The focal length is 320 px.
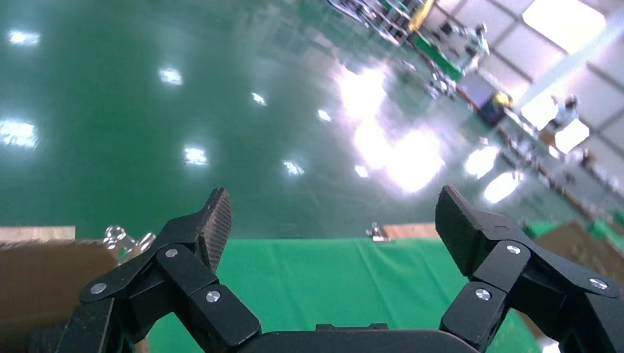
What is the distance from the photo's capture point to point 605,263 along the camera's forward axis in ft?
4.25
